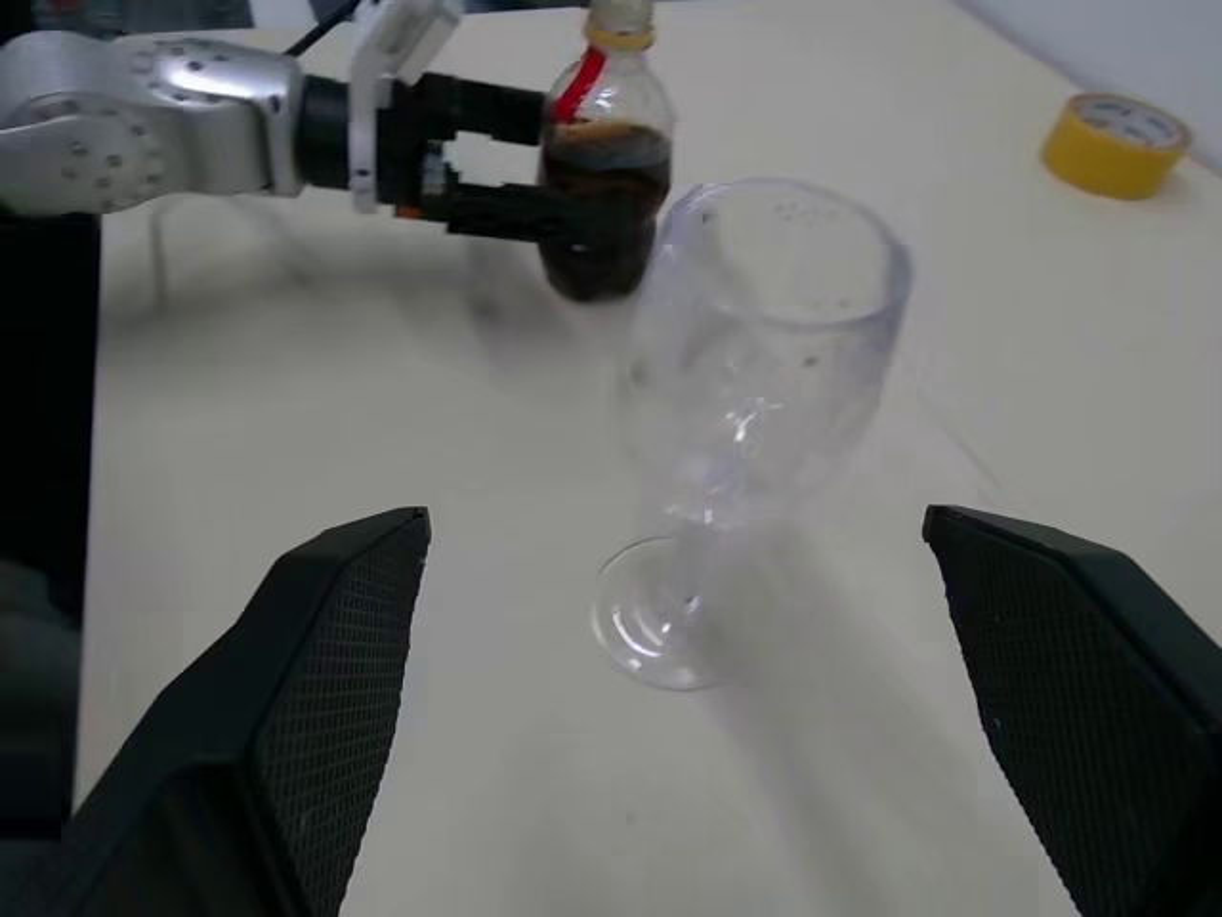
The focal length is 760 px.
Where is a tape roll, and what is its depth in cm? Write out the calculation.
Pixel: (1114, 144)
Endpoints: (1058, 118), (1167, 173)
Size in pixels = √((1167 - 1058)² + (173 - 118)²) = 122 px
Actual size ≈ 8.8 cm
Depth = focal length · actual size / size in pixels = 760 · 8.8 / 122 = 54.8 cm
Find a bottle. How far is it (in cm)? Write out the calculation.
Pixel: (608, 125)
Endpoints: (541, 145), (670, 155)
Size in pixels = √((670 - 541)² + (155 - 145)²) = 129 px
Actual size ≈ 6.3 cm
Depth = focal length · actual size / size in pixels = 760 · 6.3 / 129 = 37.1 cm
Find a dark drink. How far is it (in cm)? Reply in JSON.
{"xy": [596, 161], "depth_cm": 35.4}
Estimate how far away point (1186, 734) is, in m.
0.059
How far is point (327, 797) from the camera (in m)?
0.068
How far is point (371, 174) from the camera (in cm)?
34.4
